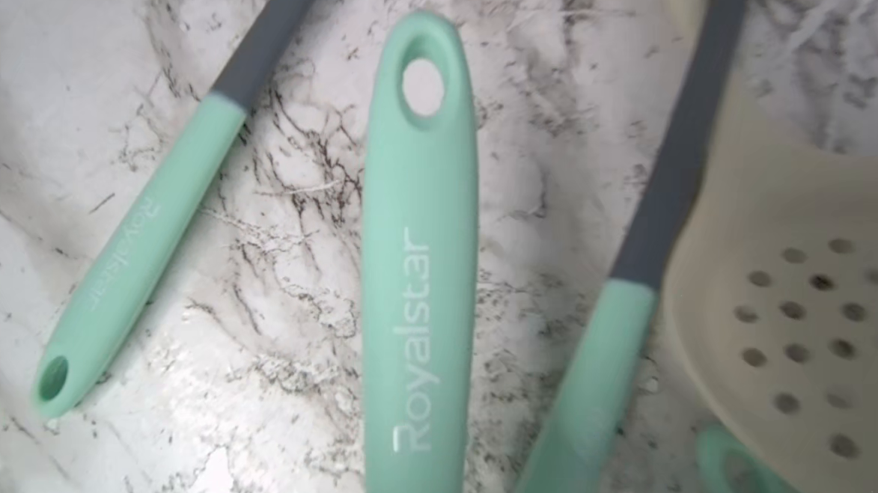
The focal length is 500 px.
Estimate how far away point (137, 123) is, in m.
0.166
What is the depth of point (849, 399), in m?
0.135
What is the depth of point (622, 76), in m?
0.159
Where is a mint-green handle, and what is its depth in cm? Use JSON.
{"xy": [99, 314], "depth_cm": 15.1}
